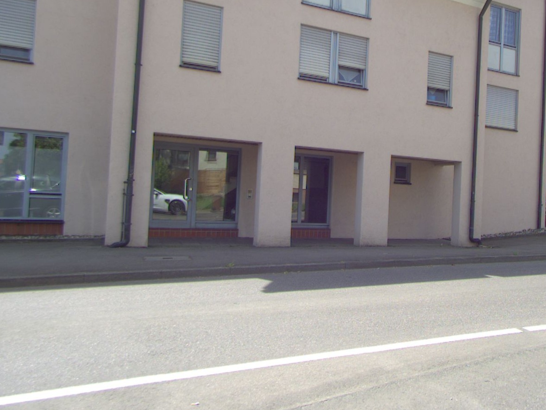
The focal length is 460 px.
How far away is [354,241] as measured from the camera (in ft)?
37.0

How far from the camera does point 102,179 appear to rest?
10837 mm

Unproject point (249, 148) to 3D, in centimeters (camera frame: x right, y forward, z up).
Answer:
(-58, 1189, 142)

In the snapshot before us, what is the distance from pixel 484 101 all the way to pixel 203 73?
7757 mm

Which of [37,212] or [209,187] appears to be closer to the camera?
[37,212]

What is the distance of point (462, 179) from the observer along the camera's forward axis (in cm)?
1201

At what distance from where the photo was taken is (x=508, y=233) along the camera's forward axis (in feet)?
46.0

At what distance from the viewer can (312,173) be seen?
16485mm

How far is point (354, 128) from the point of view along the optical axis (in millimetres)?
10877

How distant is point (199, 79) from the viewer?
9652 mm

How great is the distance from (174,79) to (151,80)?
0.45 m

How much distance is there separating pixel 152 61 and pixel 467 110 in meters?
8.23

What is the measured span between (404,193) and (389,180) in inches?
24.6

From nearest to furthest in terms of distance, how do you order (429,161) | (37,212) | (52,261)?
(52,261) < (37,212) < (429,161)

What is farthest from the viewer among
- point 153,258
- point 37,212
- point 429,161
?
point 429,161

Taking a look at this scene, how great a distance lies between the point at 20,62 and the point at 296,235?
726 centimetres

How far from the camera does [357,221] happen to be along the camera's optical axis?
11.2 metres

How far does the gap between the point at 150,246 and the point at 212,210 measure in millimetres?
6207

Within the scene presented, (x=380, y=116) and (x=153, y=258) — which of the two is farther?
(x=380, y=116)

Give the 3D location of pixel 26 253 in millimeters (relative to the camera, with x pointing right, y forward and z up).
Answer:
(-4012, 8022, -743)

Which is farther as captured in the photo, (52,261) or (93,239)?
(93,239)

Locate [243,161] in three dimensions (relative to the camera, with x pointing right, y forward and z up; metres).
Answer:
(-0.73, 11.86, 1.09)

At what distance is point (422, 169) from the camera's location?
538 inches
